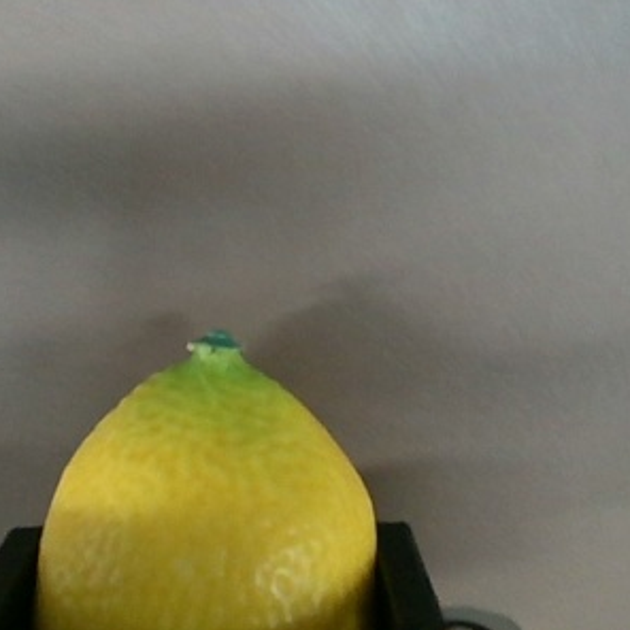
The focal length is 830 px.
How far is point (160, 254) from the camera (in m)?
0.168
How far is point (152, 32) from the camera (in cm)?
15.7
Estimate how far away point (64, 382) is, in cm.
17.6
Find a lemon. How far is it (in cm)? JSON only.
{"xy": [205, 609], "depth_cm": 11.9}
